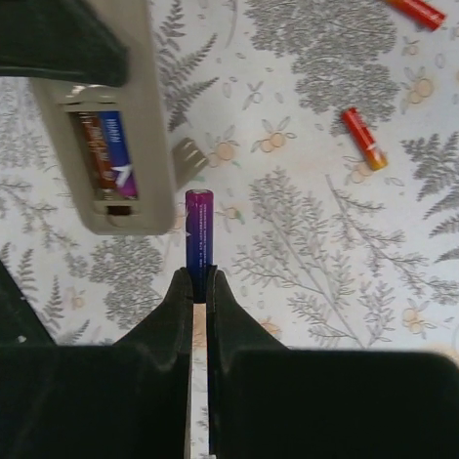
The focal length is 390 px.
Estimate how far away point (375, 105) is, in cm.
24.6
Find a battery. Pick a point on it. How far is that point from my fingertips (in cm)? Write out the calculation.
Where the fingertips would meet: at (202, 278), depth ~ 14.9 cm
Battery: at (200, 200), depth ~ 13.5 cm
Ahead = object depth - fingertip depth = 13.5 - 14.9 = -1.4 cm
Right of the fingertips ~ -0.1 cm
Down from the fingertips ~ -2.9 cm
Total distance = sqrt(ahead**2 + right**2 + down**2) = sqrt((-1.4)**2 + (-0.1)**2 + (-2.9)**2) = 3.2 cm
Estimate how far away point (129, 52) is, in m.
0.12
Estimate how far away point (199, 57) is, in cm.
25.9
